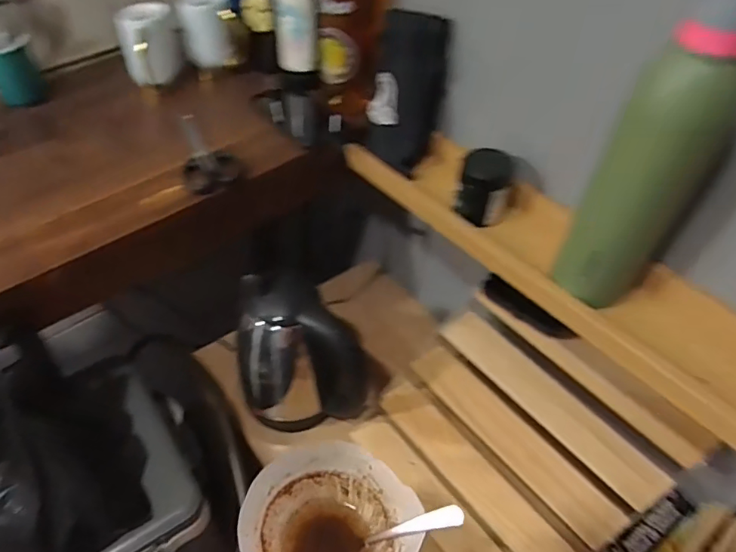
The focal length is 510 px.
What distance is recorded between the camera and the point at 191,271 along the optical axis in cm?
98.8

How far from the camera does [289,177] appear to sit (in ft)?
3.491

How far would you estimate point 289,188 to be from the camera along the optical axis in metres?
1.072

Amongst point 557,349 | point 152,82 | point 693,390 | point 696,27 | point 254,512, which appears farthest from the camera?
point 152,82

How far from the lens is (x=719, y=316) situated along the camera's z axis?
50.2 cm

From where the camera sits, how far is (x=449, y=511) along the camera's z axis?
1.054 ft

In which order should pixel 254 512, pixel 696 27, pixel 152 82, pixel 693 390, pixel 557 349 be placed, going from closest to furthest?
1. pixel 254 512
2. pixel 696 27
3. pixel 693 390
4. pixel 557 349
5. pixel 152 82

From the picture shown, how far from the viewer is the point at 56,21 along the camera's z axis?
0.776m

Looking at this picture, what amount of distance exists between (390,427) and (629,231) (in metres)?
0.405

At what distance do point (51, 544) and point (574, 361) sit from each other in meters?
0.641

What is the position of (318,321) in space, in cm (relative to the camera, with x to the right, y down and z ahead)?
(-6.2, 5.6, 60.4)

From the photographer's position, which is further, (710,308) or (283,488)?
(710,308)

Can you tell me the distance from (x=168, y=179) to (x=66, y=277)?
185mm

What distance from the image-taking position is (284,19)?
0.716 m

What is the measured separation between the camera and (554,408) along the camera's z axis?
64.1 centimetres

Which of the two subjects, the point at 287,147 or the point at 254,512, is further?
the point at 287,147

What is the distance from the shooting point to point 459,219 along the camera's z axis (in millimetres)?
628

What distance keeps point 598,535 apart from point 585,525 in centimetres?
1.5

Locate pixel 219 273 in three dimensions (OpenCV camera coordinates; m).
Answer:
(-0.315, -0.003, 1.044)

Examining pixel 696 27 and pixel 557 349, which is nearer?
pixel 696 27

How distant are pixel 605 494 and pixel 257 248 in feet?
2.538

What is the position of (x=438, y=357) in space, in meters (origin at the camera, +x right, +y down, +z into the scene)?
(0.095, 0.117, 0.725)

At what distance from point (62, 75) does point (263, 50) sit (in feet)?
0.980
